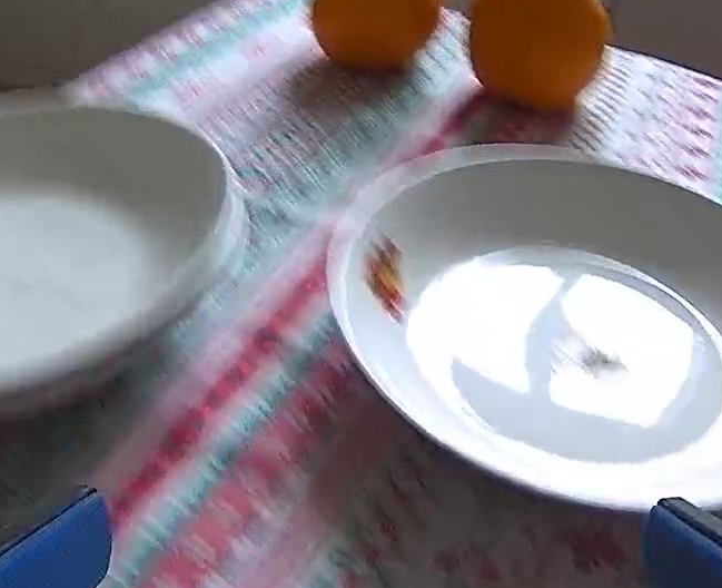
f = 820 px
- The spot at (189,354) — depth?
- 0.283 meters
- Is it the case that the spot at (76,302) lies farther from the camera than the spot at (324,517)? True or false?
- True
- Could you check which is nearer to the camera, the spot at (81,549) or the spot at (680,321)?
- The spot at (81,549)
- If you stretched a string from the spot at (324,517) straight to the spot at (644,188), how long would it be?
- 0.199 meters
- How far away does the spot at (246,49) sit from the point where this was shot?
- 0.499 meters
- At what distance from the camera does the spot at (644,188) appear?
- 0.336 meters
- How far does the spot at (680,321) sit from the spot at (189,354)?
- 0.186 meters
